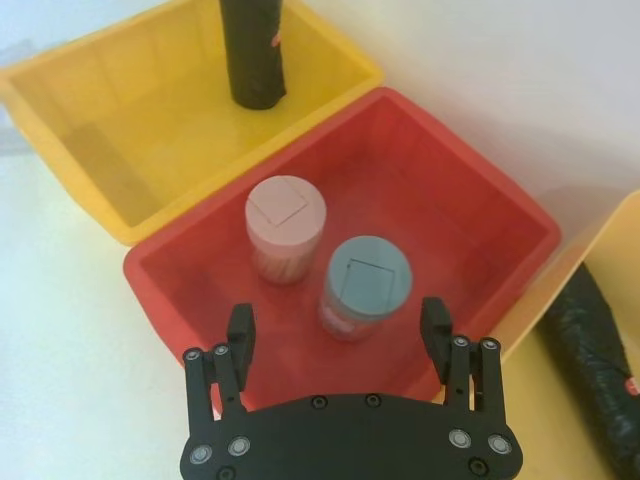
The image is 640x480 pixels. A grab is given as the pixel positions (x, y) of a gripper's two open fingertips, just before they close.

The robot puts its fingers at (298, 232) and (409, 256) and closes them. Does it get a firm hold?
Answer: No

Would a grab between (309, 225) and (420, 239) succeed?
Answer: No

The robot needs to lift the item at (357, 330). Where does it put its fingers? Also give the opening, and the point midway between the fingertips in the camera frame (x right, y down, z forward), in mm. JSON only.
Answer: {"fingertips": [[302, 274], [419, 290]], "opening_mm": 78, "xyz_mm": [26, 28, 258]}

